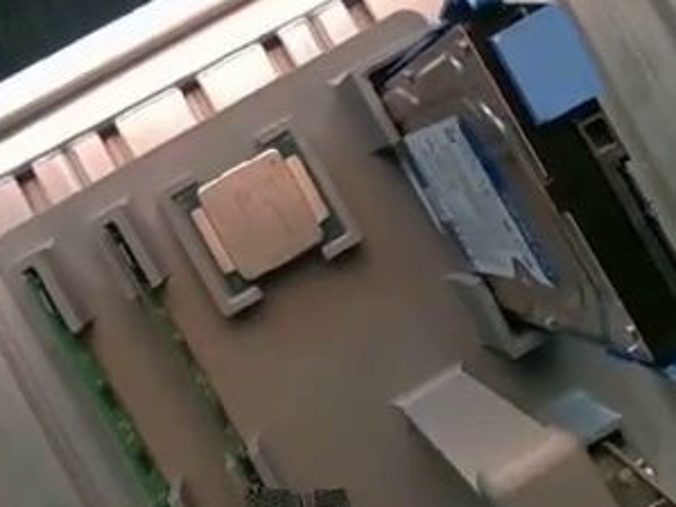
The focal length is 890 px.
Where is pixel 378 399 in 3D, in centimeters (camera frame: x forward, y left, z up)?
(38.2, -1.6, -6.0)

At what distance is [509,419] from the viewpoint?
0.302 meters

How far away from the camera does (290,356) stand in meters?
0.376

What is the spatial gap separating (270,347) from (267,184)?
6.9cm

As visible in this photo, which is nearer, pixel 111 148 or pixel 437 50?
pixel 437 50

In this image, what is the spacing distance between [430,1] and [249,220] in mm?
125

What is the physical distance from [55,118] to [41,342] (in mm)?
95

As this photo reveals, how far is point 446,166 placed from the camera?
0.312 metres

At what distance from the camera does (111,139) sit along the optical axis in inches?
14.93

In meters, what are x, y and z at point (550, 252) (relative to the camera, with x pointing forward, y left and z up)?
(0.260, -0.060, 0.001)

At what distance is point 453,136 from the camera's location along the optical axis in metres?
0.283

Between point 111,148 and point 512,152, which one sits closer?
point 512,152

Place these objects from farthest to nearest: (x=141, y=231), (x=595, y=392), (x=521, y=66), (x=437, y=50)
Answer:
(x=595, y=392)
(x=141, y=231)
(x=437, y=50)
(x=521, y=66)

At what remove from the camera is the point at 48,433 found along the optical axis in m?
0.374

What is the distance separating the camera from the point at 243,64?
37.6 cm

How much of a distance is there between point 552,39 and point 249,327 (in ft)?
0.630

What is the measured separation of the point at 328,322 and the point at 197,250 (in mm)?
63

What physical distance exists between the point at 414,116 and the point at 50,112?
16.1 cm

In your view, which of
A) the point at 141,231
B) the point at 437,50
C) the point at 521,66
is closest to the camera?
the point at 521,66

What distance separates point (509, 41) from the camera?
22.6cm

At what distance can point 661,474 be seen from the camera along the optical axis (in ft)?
1.341

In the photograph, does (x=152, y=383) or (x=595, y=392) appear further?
(x=595, y=392)

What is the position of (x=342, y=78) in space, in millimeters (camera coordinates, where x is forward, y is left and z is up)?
(374, -2, 74)
